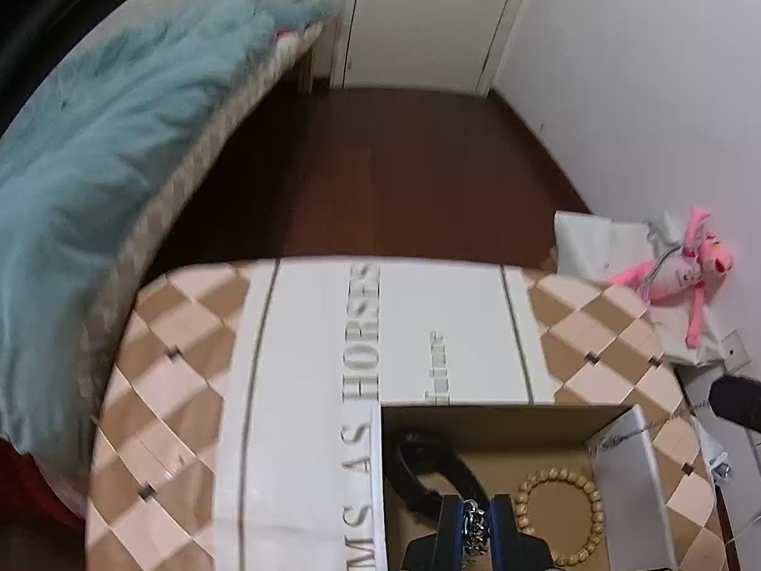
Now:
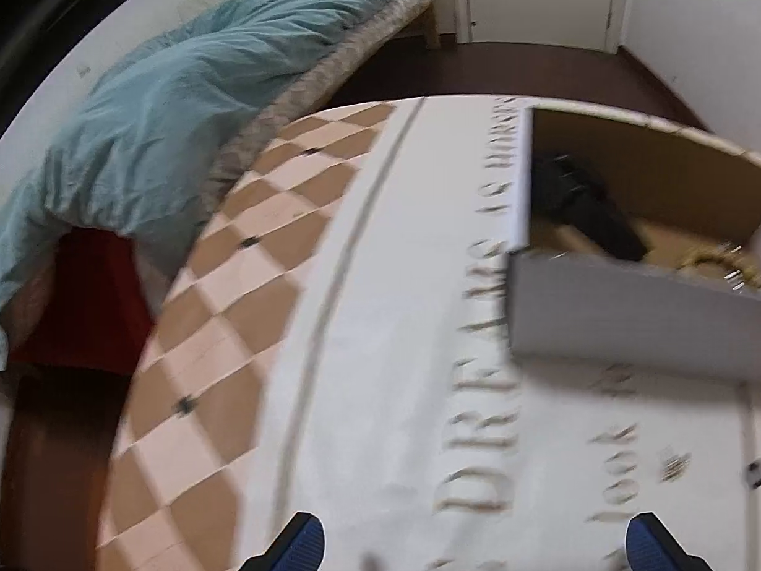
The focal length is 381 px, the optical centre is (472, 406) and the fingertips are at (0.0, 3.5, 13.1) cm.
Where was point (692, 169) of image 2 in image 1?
[532, 420]
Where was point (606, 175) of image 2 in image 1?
[450, 432]
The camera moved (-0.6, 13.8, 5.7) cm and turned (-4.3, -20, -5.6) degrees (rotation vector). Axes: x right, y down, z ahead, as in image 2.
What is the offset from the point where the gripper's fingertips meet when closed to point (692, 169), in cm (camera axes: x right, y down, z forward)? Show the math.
In image 1: (532, 420)
Lens distortion: too large to triangulate
Estimated depth: about 16.4 cm
Right of the camera: about 12.9 cm
Down from the camera: about -14.0 cm
From the fingertips = (right, down, depth) - fingertips = (12.9, -14.0, 16.4) - (0.0, 3.5, 13.1) = (12.9, -17.5, 3.3) cm
Between the fingers? no
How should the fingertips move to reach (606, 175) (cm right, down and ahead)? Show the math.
In image 1: (450, 432)
Lens distortion: too large to triangulate
Estimated depth: about 18.4 cm
Right of the camera: about 7.9 cm
Down from the camera: about -13.6 cm
From the fingertips = (right, down, depth) - fingertips = (7.9, -13.6, 18.4) - (0.0, 3.5, 13.1) = (7.9, -17.1, 5.3) cm
Between the fingers? no
